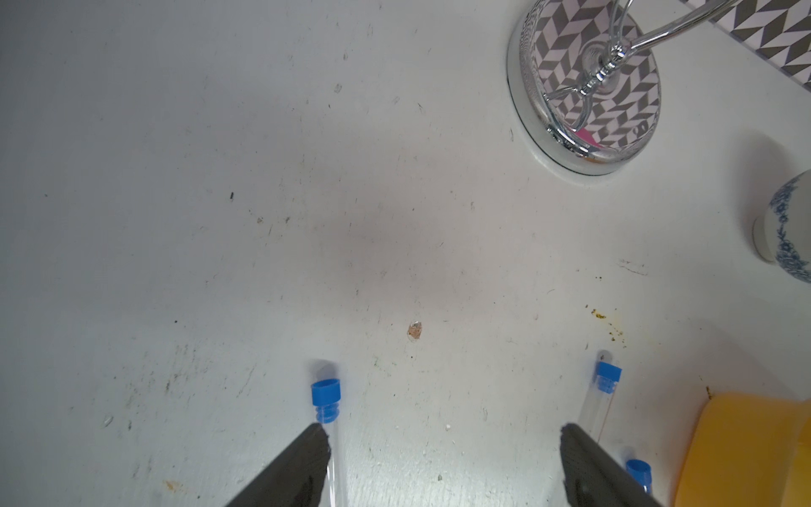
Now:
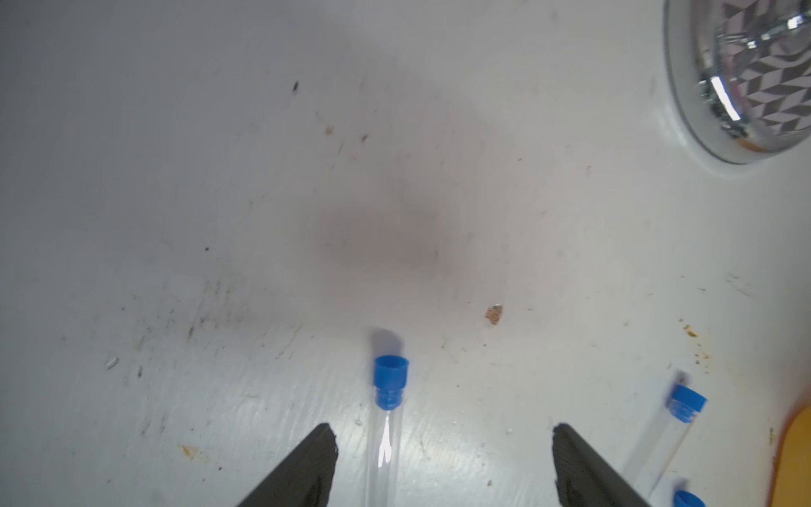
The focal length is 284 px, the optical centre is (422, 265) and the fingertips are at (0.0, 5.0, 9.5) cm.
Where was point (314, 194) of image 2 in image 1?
[252, 266]
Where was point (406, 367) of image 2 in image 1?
[338, 384]
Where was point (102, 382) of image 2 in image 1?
[101, 438]
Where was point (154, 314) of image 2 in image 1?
[138, 378]
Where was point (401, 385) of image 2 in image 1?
[335, 400]
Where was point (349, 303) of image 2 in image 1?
[290, 342]
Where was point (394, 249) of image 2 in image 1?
[321, 294]
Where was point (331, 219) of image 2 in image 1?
[268, 281]
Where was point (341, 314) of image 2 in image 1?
[285, 352]
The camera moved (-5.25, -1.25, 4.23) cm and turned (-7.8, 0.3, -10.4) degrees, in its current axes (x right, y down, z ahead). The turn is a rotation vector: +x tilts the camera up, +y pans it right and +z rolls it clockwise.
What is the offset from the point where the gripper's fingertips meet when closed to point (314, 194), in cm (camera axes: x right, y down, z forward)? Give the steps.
In image 1: (252, 266)
Lens distortion: small
Without the rotation = (252, 266) rotated by (7.8, -0.3, 10.4) degrees = (253, 196)
Parallax in x = 253 - 314 = -61 px
Pixels from centre = 253 - 422 = -169 px
Depth = (focal length * move right - pixels from centre * move ahead) / parallax = (284 * (-5.25) - (-169) * 4.23) / (-61) = (-1491 - (-714.87)) / (-61) = -776.13 / (-61) = 12.7 cm
Right of the camera ≈ -4.9 cm
Down from the camera ≈ -3.0 cm
From the fingertips = (right, down, depth) - fingertips = (-4.9, -3.0, 12.7) - (0.0, 5.0, 9.5) = (-4.9, -8.0, 3.2) cm
Would the fingertips close on that exact spot? no
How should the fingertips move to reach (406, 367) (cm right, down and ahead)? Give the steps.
In image 1: (338, 384)
Lens distortion: small
Without the rotation = (338, 384) rotated by (7.8, -0.3, 10.4) degrees = (324, 325)
Parallax in x = 324 - 406 = -82 px
Pixels from centre = 324 - 422 = -98 px
Depth = (focal length * move right - pixels from centre * move ahead) / parallax = (284 * (-5.25) - (-98) * 4.23) / (-82) = (-1491 - (-414.54)) / (-82) = -1076.46 / (-82) = 13.1 cm
Right of the camera ≈ -0.8 cm
Down from the camera ≈ 4.4 cm
From the fingertips = (right, down, depth) - fingertips = (-0.8, 4.4, 13.1) - (0.0, 5.0, 9.5) = (-0.8, -0.6, 3.6) cm
Would the fingertips close on that exact spot? no
